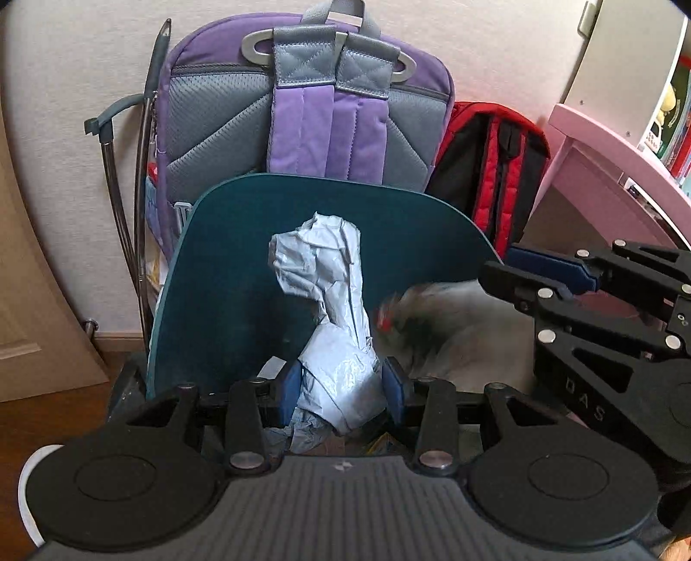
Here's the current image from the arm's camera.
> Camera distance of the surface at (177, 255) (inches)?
The camera is separated from the surface at (177, 255) by 6.1 inches.
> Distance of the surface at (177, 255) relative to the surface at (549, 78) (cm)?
The straight-line distance between the surface at (549, 78) and the surface at (177, 255) is 66.3 centimetres.
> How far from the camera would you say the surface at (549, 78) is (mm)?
In this image, the depth of the surface at (549, 78) is roughly 417 millimetres.
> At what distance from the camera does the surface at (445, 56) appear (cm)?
The depth of the surface at (445, 56) is 38.7 centimetres.
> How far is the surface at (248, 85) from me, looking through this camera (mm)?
The depth of the surface at (248, 85) is 215 millimetres.
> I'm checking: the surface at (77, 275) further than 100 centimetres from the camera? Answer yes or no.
no
